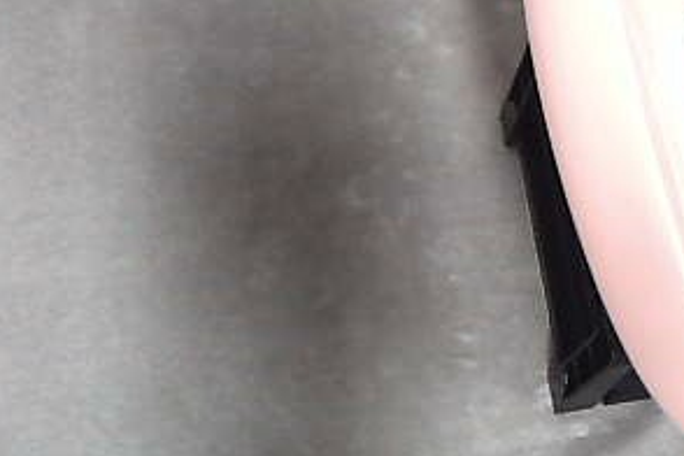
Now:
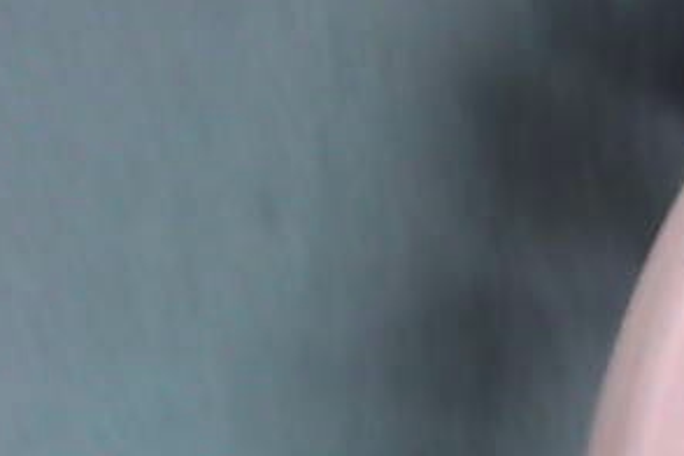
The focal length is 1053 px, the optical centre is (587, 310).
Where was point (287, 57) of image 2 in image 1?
[102, 388]
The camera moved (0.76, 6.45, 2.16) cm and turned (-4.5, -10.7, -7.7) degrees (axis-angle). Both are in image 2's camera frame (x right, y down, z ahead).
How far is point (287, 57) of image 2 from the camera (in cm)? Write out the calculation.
In image 1: (102, 388)
Lens distortion: small
Without the rotation = (102, 388) rotated by (4.5, 10.7, 7.7) degrees = (323, 254)
Disparity in y = 254 - 57 = 197 px
Pixels from centre = 254 - 310 = -56 px
Depth = (focal length · move down - pixels from centre · move ahead) / disparity = (1053 · 6.45 - (-56) · 2.16) / 197 = (6791.85 - (-120.96)) / 197 = 6912.81 / 197 = 35.1 cm
